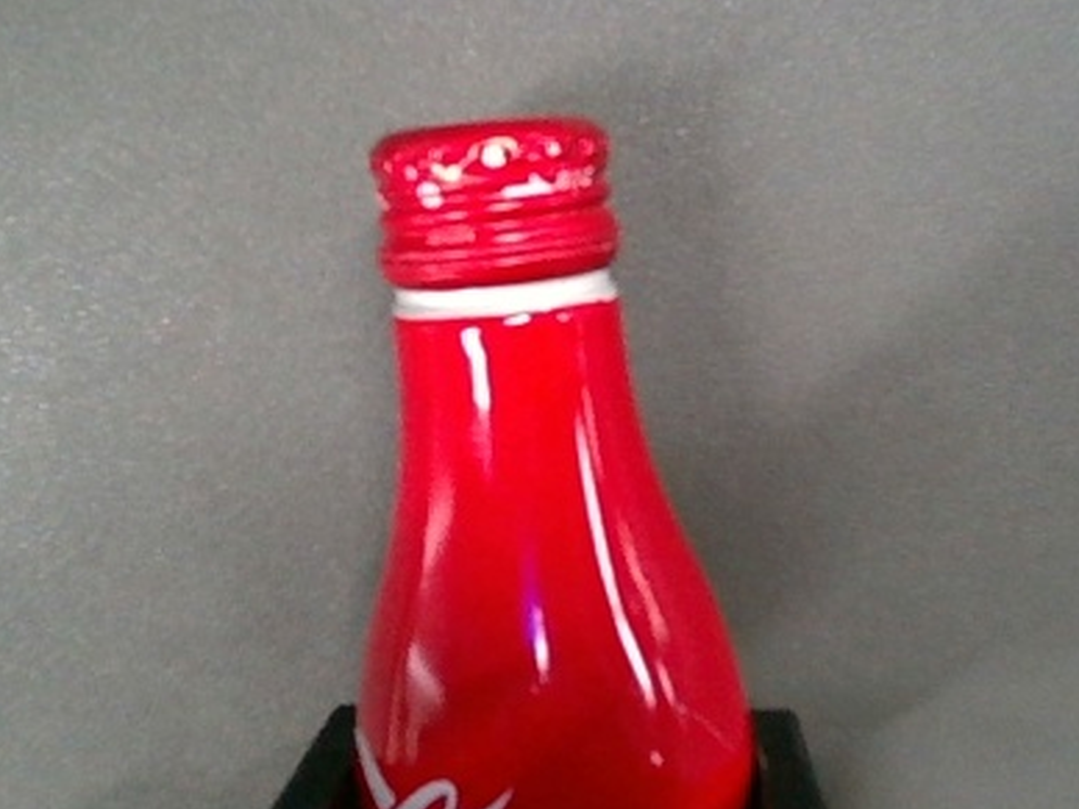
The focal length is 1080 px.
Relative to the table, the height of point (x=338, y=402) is 0.0 inches.
